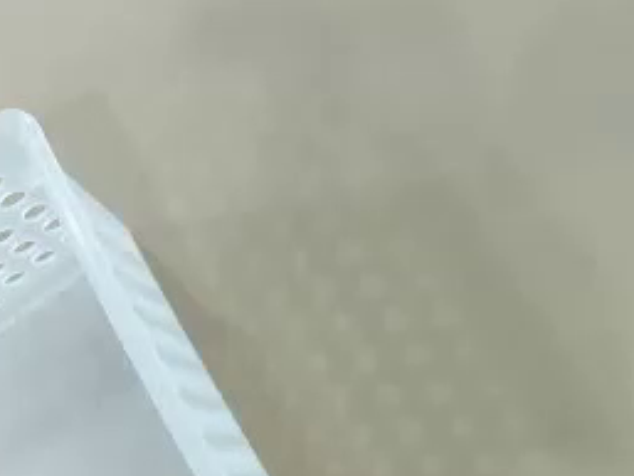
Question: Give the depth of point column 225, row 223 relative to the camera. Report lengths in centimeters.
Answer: Estimated at 26.7 centimeters.

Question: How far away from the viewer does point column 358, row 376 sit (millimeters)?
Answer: 250 millimeters or so.

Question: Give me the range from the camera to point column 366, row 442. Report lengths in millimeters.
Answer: Roughly 246 millimeters.

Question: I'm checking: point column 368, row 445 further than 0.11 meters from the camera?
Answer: Yes.

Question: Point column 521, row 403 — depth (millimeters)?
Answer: About 241 millimeters.

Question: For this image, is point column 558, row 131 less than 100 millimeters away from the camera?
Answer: No.

